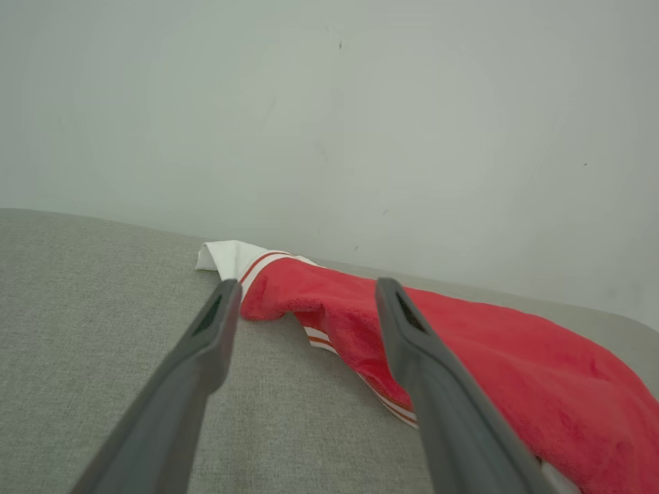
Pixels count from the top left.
What distance separates the point at x=176, y=129 from the camera? No need to be exact. Say it as you would aloud.

Five hundred twenty-five millimetres.

What distance separates the point at x=431, y=38 from the camera? No need to be exact. Say it as you would aloud.

Five hundred thirty-eight millimetres.

What distance separates the point at x=608, y=20 from the camera? No need to be exact. Say it as you would aloud.

Five hundred eighty-two millimetres.

